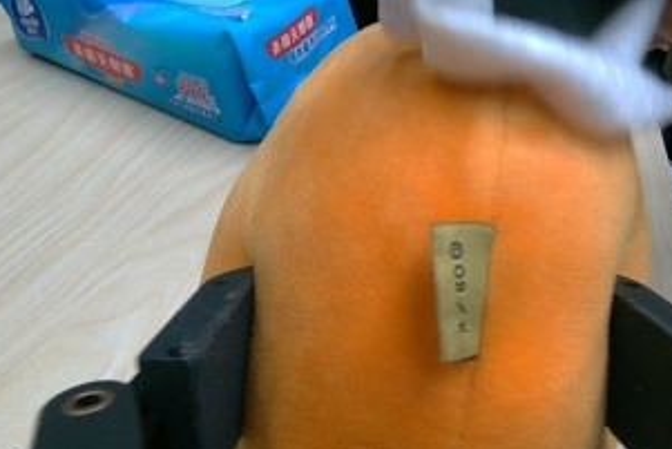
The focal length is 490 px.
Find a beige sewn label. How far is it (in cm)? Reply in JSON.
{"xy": [463, 291], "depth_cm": 7.1}
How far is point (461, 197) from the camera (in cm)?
7.2
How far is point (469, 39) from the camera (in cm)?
7.0
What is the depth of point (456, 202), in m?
0.072
